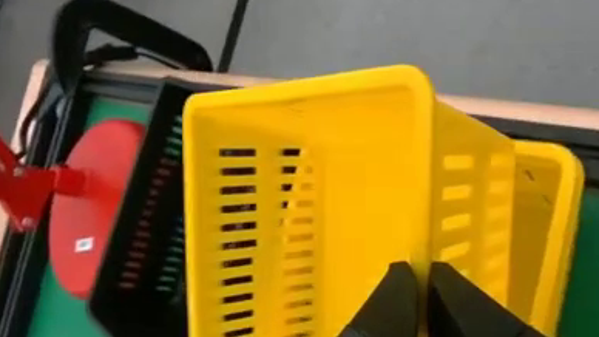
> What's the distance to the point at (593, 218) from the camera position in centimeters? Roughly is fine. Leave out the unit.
18
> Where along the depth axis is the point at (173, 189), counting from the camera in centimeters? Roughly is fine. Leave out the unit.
32
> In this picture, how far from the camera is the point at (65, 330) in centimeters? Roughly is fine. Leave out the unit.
44
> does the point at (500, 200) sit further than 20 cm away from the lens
No.
